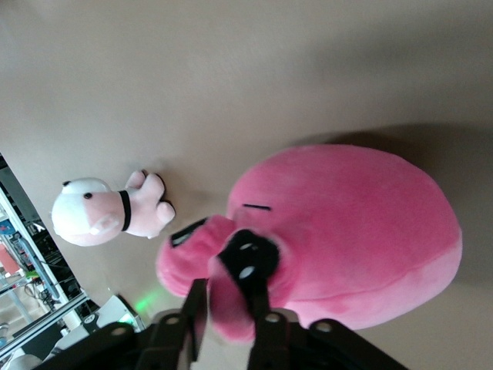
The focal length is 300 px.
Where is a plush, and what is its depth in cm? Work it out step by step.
Location: (350, 233)
Edge pixels: (158, 256), (458, 224)
Span in pixels = sqrt((458 - 158)^2 + (256 - 224)^2) = 302 px
Real span: about 19.9 cm
Distance from the camera = focal length * real span / span in pixels = 300 * 19.9 / 302 = 19.8 cm
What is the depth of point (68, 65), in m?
0.579
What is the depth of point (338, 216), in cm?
18.9
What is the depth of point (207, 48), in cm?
34.0
